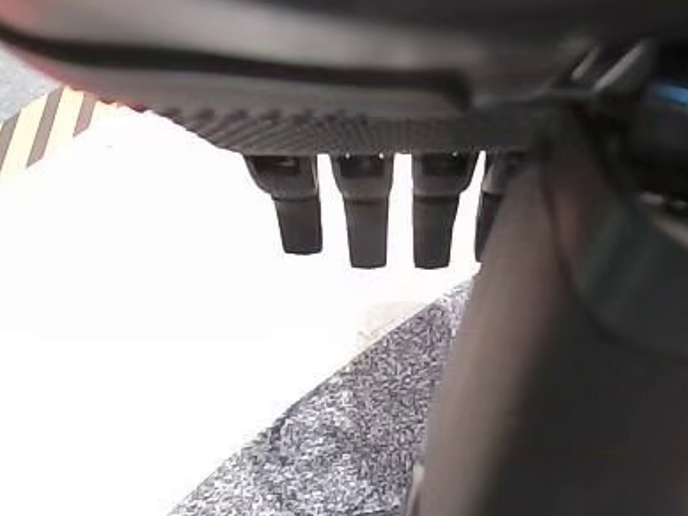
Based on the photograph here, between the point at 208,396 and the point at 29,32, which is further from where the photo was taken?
the point at 208,396

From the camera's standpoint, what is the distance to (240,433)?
1.545ft

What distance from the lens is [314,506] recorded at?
437 mm

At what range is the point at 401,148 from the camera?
7.9 centimetres

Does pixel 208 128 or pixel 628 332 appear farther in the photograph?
pixel 208 128

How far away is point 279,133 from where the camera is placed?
8.3 centimetres

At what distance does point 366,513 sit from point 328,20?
441mm

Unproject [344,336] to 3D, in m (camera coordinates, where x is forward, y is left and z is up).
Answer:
(0.497, -0.001, -0.074)

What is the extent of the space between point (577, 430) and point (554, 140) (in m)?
0.030

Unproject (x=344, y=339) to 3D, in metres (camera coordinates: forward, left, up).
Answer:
(0.495, -0.001, -0.077)

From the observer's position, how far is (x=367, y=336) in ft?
1.622

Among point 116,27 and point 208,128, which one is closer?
point 116,27

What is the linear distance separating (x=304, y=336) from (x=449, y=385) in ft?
1.457

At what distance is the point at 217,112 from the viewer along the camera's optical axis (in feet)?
0.240

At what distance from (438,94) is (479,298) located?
0.077 feet

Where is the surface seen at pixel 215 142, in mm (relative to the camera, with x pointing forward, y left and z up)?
(89, 20, 18)

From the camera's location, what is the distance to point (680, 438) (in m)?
0.045

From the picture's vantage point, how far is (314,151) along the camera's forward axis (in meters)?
0.092

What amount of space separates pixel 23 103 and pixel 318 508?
556mm

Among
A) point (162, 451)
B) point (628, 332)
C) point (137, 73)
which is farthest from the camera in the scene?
point (162, 451)

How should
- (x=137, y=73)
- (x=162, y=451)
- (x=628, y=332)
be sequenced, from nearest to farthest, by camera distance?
1. (x=628, y=332)
2. (x=137, y=73)
3. (x=162, y=451)

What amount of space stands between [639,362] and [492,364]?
0.55 inches

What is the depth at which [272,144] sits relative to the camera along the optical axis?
3.51 inches
